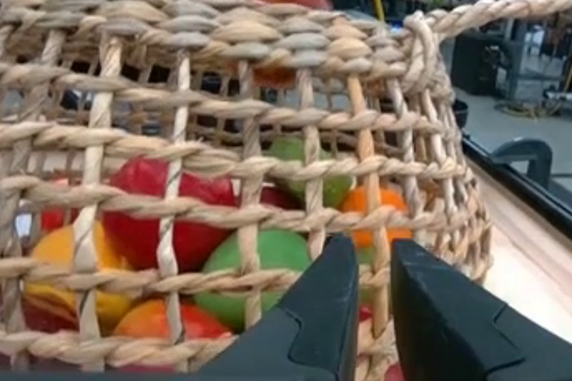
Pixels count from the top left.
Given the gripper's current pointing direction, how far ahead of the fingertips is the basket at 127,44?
Roughly 9.8 cm

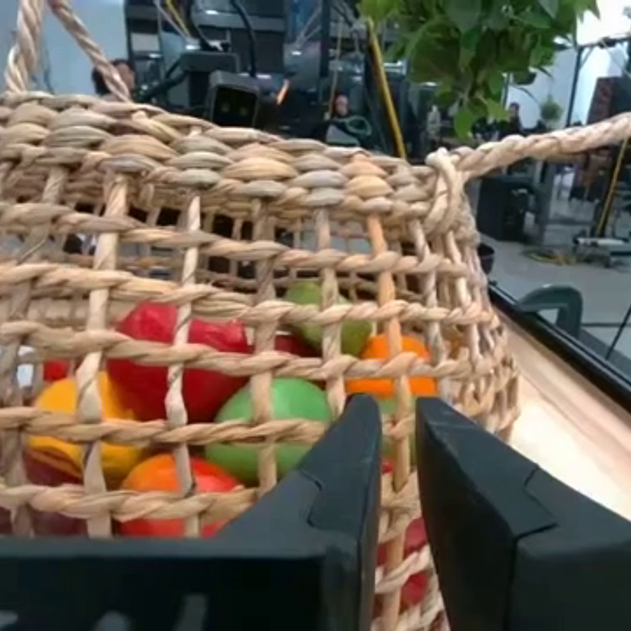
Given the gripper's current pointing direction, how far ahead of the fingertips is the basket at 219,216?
Roughly 10.5 cm

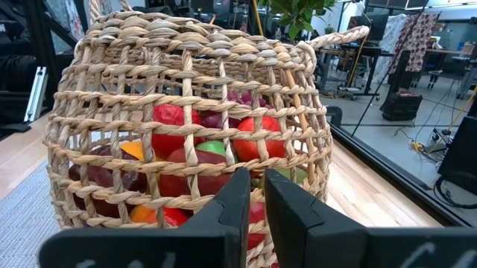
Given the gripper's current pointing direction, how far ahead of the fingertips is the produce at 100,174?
Roughly 3.7 cm

